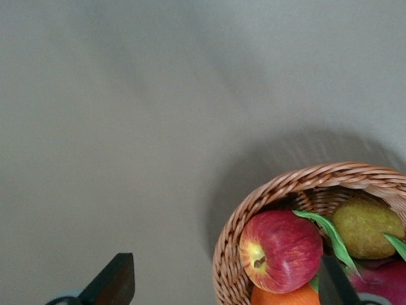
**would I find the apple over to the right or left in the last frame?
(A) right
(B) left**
A

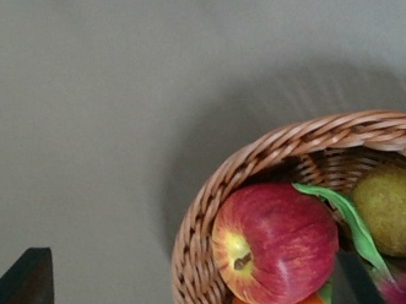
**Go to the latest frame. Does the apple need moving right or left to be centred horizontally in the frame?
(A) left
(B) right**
A

